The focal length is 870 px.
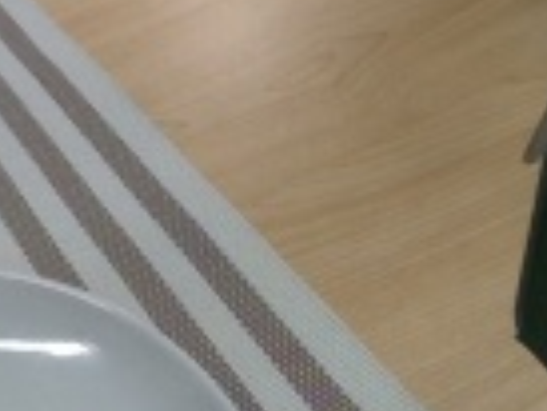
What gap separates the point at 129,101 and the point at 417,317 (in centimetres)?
13.8

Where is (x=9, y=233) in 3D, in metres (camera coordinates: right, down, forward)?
(-0.092, 0.010, 0.295)

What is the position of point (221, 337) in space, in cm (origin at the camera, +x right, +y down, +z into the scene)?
(-1.7, 4.0, 27.3)

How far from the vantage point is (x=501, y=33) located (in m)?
0.381

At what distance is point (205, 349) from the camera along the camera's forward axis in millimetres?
270

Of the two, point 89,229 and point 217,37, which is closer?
point 89,229

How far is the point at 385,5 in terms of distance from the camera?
39.3cm

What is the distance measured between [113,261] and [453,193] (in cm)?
11.8

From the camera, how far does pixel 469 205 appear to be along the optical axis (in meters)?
0.316

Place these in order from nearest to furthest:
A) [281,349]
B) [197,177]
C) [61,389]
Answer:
[61,389] < [281,349] < [197,177]

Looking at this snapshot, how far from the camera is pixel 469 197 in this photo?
0.319m

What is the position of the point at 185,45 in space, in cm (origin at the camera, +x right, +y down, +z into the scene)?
(-3.8, -6.8, 37.1)

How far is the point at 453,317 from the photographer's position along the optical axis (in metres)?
0.285

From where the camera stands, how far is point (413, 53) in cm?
37.0

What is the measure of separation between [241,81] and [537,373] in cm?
15.2

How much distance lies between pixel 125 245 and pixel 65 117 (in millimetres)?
72

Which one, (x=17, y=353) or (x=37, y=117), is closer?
(x=17, y=353)

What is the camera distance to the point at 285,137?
1.100 ft

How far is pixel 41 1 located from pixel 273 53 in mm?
113

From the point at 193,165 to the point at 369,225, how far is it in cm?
6.5

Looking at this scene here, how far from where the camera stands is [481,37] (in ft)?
1.246

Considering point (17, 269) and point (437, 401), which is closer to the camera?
point (437, 401)

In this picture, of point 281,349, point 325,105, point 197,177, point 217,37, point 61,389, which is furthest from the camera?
point 217,37
